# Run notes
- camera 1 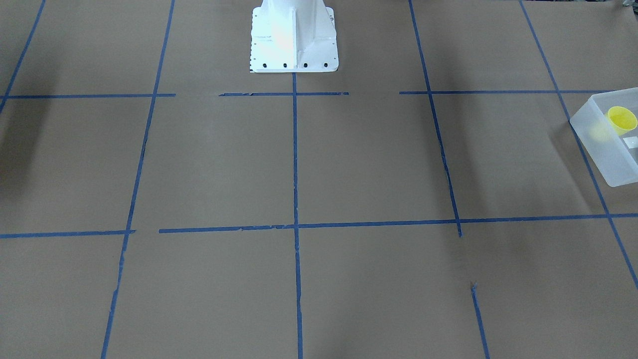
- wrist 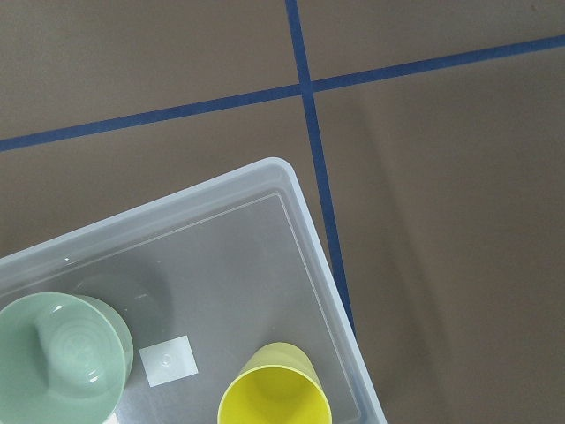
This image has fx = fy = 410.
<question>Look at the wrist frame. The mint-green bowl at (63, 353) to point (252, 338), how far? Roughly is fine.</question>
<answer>17 centimetres.</answer>
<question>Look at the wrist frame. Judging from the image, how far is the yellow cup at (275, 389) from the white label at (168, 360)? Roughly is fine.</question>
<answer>10 centimetres.</answer>
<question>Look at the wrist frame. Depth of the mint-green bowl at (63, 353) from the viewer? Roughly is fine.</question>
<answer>36 centimetres.</answer>
